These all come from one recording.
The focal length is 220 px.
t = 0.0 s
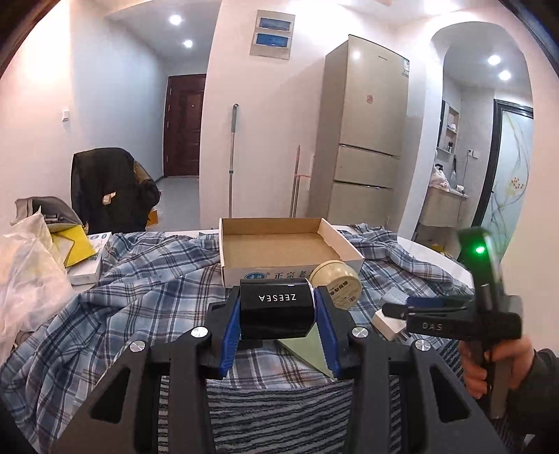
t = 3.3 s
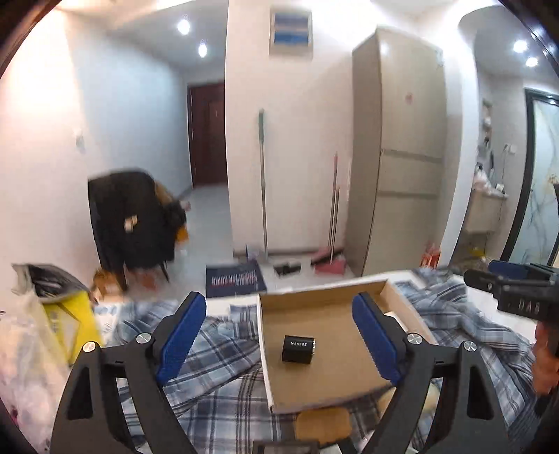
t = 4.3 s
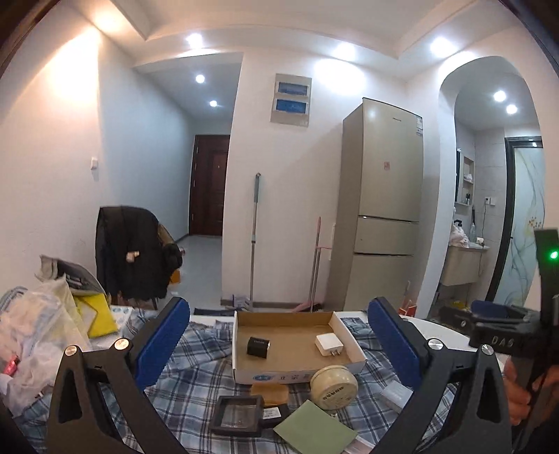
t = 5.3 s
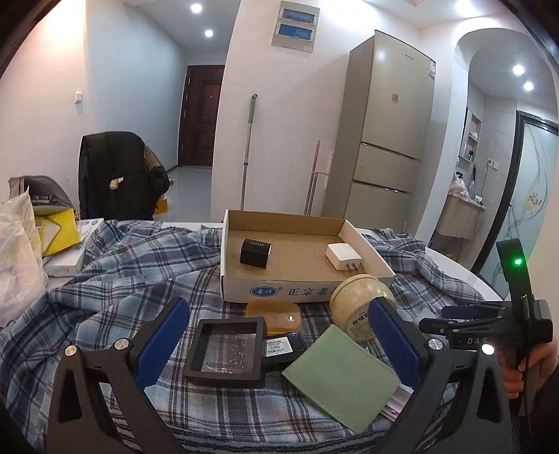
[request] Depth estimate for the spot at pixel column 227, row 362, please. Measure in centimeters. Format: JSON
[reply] {"value_cm": 17.5}
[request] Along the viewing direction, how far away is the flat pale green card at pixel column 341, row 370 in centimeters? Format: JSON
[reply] {"value_cm": 15.9}
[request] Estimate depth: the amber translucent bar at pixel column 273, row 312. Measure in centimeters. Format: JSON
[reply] {"value_cm": 22.5}
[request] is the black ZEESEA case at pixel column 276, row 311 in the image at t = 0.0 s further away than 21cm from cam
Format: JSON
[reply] {"value": false}
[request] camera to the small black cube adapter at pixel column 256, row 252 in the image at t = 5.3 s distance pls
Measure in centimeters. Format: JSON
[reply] {"value_cm": 30.0}
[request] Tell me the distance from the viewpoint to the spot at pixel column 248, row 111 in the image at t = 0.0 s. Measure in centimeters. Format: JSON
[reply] {"value_cm": 145.7}
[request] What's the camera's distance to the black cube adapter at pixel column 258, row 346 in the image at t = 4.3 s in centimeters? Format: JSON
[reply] {"value_cm": 36.4}
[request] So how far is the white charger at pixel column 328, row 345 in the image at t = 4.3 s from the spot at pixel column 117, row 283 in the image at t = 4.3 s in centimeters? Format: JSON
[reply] {"value_cm": 146.5}
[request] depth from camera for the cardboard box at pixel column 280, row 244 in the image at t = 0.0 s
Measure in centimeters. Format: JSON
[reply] {"value_cm": 44.9}
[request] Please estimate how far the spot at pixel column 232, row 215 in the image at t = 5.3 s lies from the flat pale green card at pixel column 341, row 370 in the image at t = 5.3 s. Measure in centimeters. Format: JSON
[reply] {"value_cm": 29.7}
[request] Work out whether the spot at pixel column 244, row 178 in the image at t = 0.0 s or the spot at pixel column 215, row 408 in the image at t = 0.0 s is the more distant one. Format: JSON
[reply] {"value": "spot at pixel column 244, row 178 in the image at t = 0.0 s"}
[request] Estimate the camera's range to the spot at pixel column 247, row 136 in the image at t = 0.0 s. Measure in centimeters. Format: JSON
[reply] {"value_cm": 154.5}
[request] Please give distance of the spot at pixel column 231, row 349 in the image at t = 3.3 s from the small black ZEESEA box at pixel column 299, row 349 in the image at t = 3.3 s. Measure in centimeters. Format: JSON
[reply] {"value_cm": 9.6}
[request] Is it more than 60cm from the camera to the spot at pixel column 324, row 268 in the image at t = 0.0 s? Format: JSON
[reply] {"value": false}
